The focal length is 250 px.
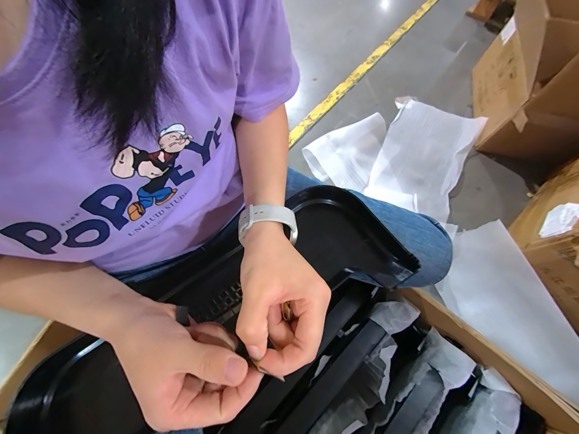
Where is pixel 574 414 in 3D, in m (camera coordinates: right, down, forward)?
(0.484, 0.335, 0.417)

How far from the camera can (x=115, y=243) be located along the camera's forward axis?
23.3 centimetres

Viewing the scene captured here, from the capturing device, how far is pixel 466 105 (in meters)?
1.081

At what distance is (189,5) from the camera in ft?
0.520

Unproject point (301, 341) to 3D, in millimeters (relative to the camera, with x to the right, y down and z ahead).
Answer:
(9, 90, 177)

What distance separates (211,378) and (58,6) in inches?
8.82

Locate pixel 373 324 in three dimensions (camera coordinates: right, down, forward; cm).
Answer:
(18.3, 23.3, 53.4)

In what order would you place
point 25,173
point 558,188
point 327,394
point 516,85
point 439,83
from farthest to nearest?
point 439,83 → point 516,85 → point 558,188 → point 327,394 → point 25,173

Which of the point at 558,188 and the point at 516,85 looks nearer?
the point at 558,188

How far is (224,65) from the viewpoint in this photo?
0.617 ft

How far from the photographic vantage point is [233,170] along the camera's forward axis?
12.71 inches

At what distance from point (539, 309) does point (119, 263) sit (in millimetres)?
970

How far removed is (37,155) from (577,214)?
98.5 cm

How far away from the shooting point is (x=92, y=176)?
175mm

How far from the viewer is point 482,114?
99.4 centimetres

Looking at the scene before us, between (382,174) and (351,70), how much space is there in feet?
1.958

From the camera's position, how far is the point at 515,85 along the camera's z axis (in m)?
0.860

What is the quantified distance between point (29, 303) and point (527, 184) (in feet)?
4.463

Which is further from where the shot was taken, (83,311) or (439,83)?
(439,83)

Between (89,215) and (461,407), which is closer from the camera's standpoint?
(89,215)

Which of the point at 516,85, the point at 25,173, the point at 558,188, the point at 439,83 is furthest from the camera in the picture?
the point at 439,83

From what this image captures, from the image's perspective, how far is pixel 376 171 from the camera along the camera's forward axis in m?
0.915

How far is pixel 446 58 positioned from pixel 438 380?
144.9cm
